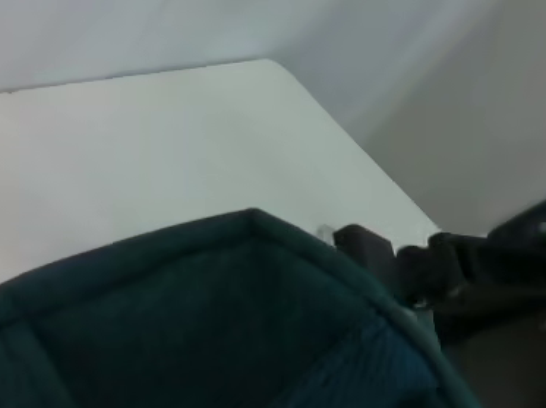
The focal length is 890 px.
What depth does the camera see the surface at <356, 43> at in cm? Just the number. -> 104.4
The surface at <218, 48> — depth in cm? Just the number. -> 75.3
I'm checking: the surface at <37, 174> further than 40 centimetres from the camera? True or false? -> true
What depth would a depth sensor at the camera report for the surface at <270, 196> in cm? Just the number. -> 68.8
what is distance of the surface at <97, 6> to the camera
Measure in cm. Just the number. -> 54.3
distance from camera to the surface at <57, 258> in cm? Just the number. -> 48.9
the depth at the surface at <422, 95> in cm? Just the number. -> 158.3
